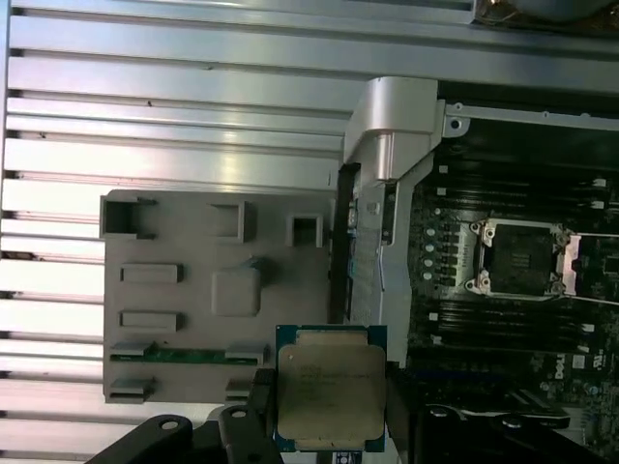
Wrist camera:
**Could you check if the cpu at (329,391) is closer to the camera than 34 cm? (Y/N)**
Y.

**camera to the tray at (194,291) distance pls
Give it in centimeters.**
About 37.3 cm.

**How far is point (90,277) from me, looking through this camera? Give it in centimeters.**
About 37.6 cm.

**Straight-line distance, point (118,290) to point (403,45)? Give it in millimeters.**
About 370 mm.

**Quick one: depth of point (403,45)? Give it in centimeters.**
About 37.9 cm.

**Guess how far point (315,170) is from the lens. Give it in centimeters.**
About 38.0 cm.

